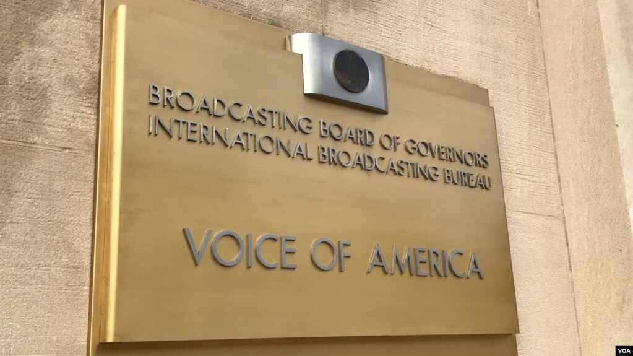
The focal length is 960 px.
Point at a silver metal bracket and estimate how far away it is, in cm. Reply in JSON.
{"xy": [341, 71], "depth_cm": 132.6}
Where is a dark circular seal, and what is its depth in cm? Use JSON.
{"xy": [351, 71], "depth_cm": 133.9}
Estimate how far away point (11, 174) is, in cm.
109.3
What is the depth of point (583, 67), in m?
1.65
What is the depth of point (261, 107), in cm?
124.0
